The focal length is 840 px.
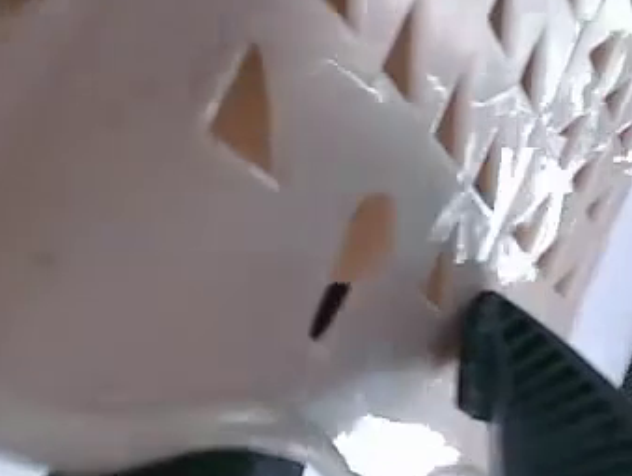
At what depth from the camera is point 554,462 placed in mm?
94

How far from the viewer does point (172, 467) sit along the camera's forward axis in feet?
0.311

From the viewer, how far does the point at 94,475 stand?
0.302 feet

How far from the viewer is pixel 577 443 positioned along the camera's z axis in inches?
3.77

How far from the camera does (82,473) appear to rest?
0.091m

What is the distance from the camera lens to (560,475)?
0.301 feet

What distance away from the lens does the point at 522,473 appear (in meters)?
0.093

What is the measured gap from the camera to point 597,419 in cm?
9.9
